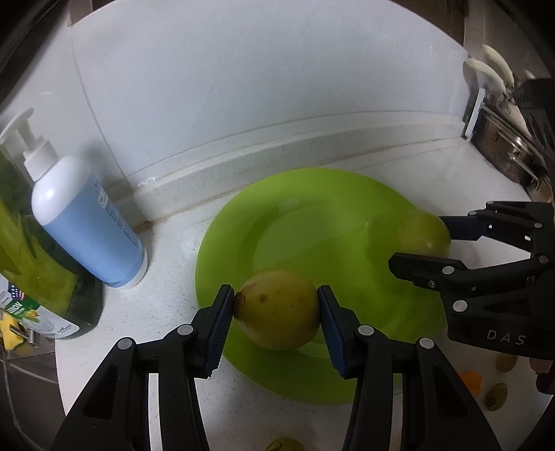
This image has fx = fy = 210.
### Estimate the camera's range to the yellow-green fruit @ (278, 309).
That's 0.096 metres.

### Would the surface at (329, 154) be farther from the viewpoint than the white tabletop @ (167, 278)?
Yes

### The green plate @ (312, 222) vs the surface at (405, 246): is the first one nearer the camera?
No

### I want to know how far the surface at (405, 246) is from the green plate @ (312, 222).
That's roughly 0.093 metres.

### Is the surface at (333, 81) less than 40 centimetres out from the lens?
Yes

